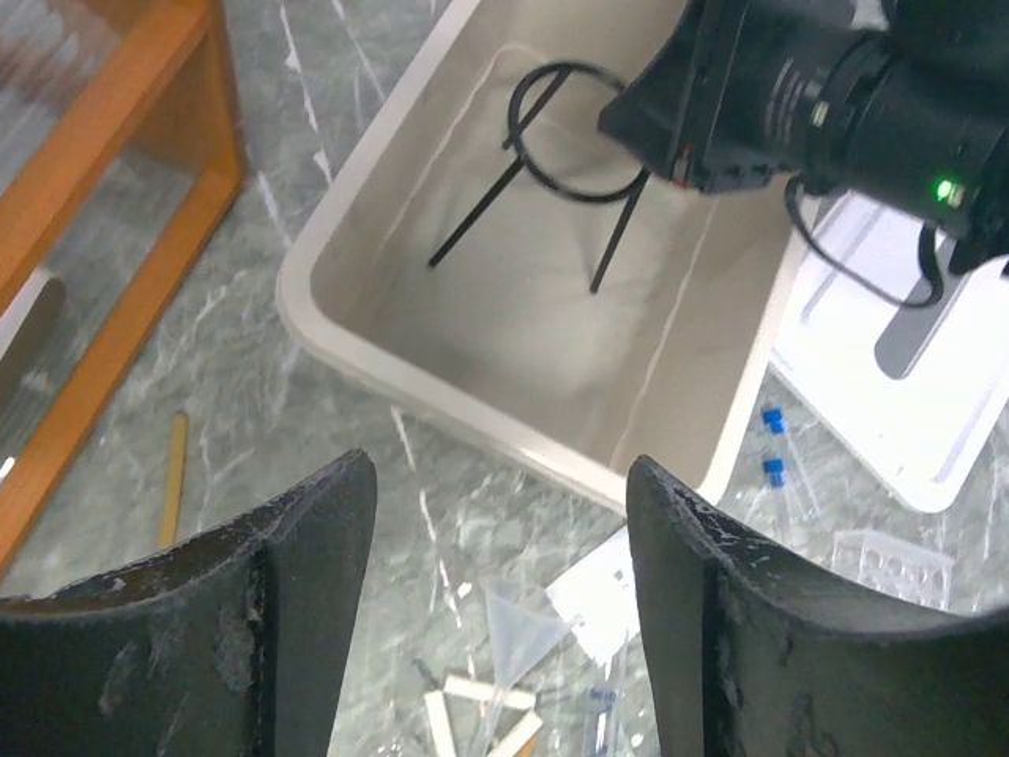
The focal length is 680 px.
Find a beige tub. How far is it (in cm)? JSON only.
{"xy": [577, 379], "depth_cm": 45.4}
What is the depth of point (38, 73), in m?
0.341
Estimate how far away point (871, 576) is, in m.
0.487
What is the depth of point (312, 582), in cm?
10.4
